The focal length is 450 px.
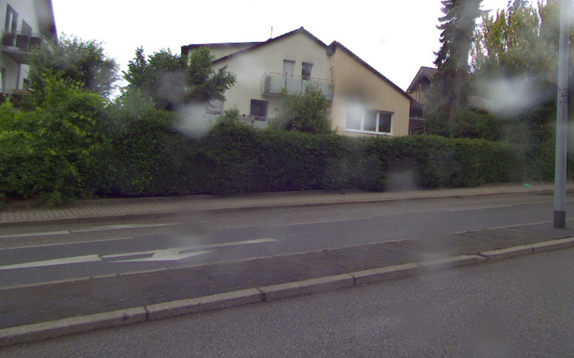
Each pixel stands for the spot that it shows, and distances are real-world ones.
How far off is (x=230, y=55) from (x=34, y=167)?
18.2 metres

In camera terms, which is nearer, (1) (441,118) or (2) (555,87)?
(2) (555,87)

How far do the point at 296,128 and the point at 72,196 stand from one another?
26.7ft

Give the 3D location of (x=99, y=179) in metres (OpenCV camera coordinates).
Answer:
(-5.41, 0.00, 12.95)

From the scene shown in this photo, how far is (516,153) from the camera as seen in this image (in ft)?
78.1

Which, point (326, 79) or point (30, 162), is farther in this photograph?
point (326, 79)

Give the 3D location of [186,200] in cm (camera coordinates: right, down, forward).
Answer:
(-306, 61, 1377)

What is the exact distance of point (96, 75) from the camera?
52.9 feet

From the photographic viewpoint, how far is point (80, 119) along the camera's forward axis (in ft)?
42.2

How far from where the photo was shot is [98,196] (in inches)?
516

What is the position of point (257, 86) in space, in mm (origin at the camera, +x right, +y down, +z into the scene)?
(-1935, -5803, 28777)

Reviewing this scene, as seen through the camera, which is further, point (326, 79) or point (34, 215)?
point (326, 79)

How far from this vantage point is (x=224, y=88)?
28.3 meters

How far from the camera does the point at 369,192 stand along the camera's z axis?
660 inches

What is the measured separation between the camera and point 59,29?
15495 mm

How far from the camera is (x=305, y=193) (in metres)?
16.0

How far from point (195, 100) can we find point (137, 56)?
13.3ft

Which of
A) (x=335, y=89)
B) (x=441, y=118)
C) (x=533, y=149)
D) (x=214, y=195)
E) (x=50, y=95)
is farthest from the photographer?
(x=441, y=118)

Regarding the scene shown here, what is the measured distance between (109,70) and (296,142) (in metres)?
7.59

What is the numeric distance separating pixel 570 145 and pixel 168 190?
24659mm

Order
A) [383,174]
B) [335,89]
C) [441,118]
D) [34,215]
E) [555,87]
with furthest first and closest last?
[441,118] → [335,89] → [383,174] → [34,215] → [555,87]

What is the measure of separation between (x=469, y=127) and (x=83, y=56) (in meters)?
22.6

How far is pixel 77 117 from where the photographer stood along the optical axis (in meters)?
13.1
